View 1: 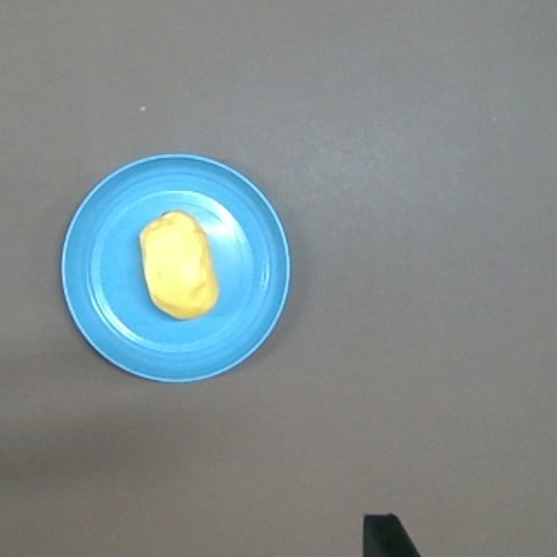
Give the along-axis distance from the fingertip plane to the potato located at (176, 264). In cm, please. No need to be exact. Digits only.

40

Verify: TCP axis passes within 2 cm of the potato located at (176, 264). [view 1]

no

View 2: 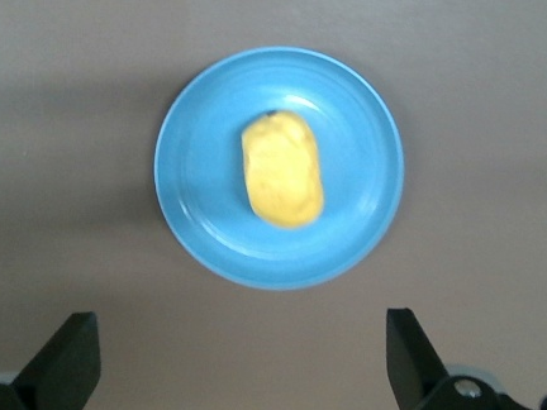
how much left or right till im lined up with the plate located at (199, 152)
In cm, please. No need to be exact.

5 left

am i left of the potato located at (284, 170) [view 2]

yes

